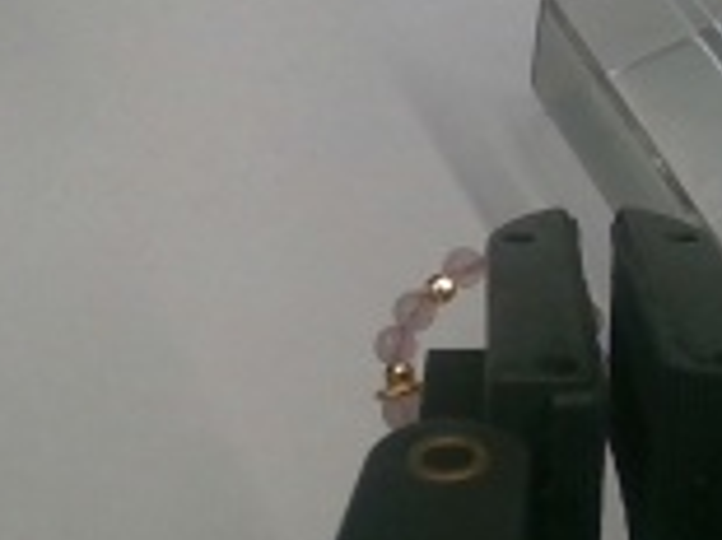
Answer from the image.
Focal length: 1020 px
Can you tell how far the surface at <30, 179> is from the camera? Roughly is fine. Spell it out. Nine inches
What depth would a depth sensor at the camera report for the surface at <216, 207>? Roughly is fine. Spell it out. Nine inches
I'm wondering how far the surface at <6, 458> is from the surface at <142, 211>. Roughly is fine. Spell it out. Two inches
